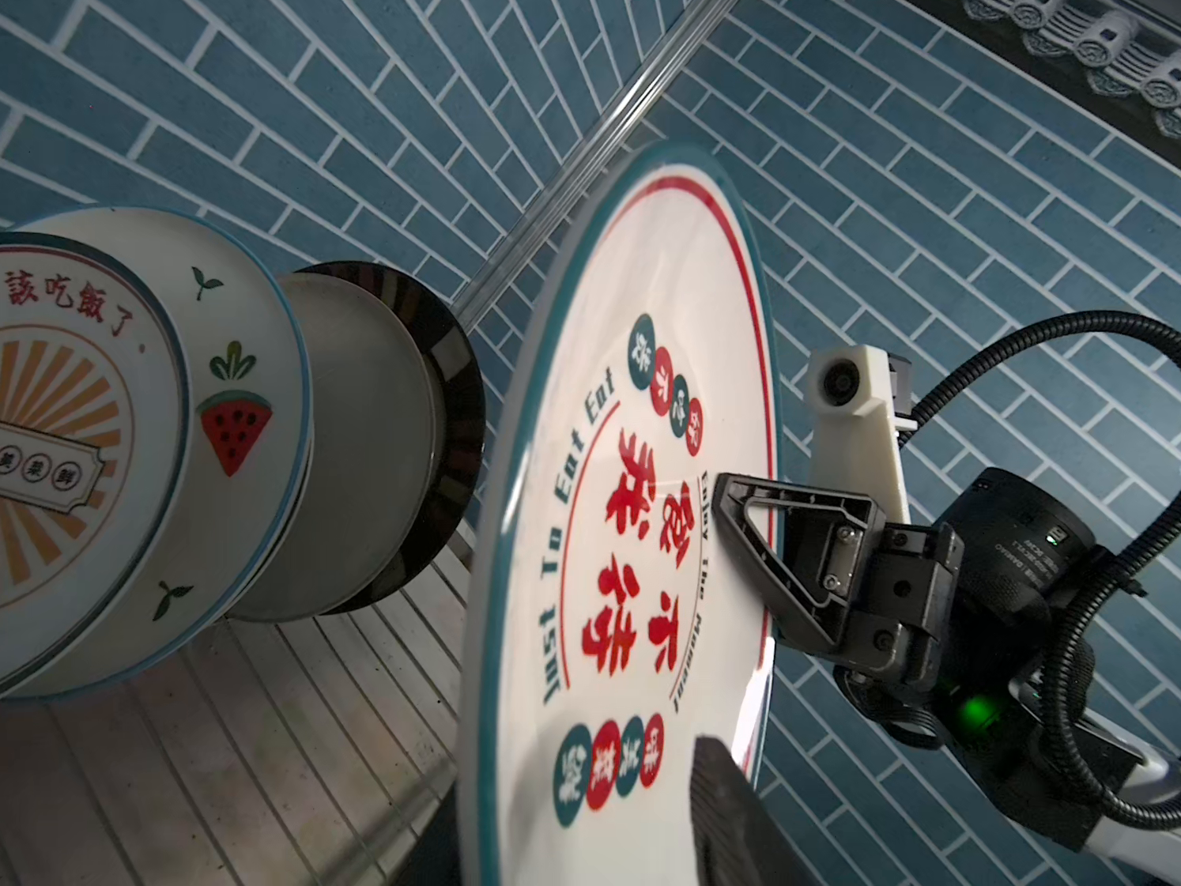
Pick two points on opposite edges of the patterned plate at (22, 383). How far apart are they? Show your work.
Physical size ≈ 17.3 cm
Edges: (22, 234), (22, 679)
Size in the image = 679 - 234 = 445 px
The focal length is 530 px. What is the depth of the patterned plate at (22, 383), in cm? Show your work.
Depth = focal length × physical size / size in the image = 530 × 17.3 / 445 = 20.6 cm
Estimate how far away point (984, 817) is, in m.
0.588
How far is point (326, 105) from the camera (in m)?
0.493
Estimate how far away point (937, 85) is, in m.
0.649
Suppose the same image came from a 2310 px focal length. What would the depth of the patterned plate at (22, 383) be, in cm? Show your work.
Depth = focal length × physical size / size in the image = 2310 × 17.3 / 445 = 89.8 cm
